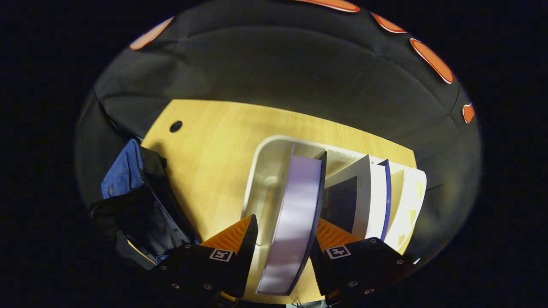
estimated depth of the book seen at column 295, row 214 ... 10.4 centimetres
point column 268, row 141 distance from lens ... 18.2 centimetres
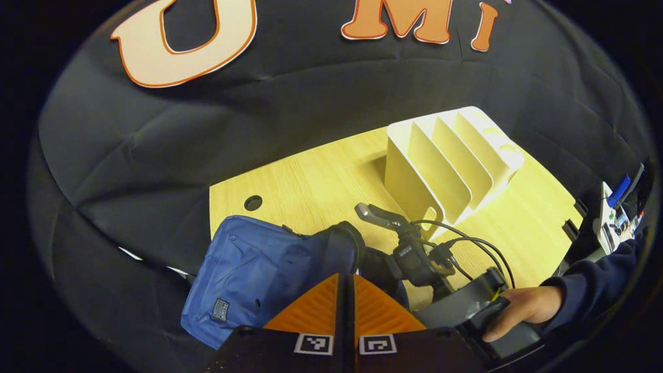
estimated depth of the table seen at column 315, row 181 ... 61.1 centimetres
point column 295, row 168 distance from lens ... 65.6 centimetres
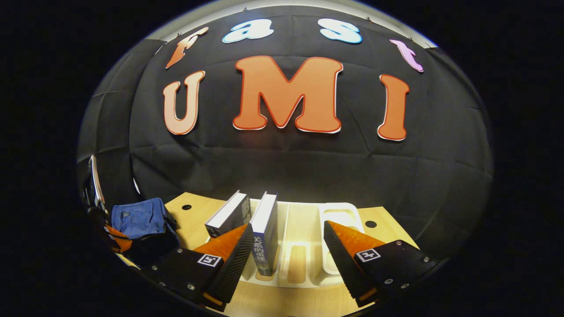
estimated depth of the bookshelf seen at column 304, row 246 ... 36.1 centimetres
the blue-spined book seen at column 264, row 233 distance from lens ... 19.3 centimetres
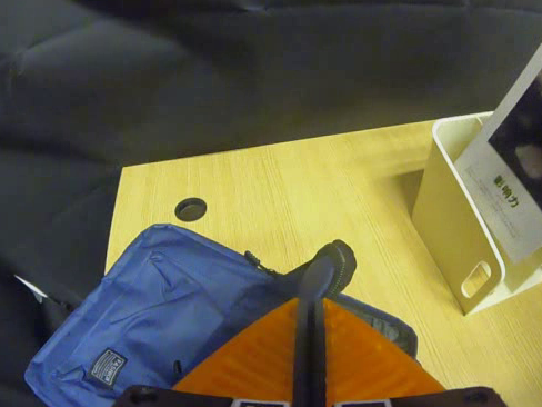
estimated depth of the wooden table seen at column 302, row 195 ... 61.4 centimetres
the blue schoolbag seen at column 152, row 317 distance from lens ... 37.0 centimetres
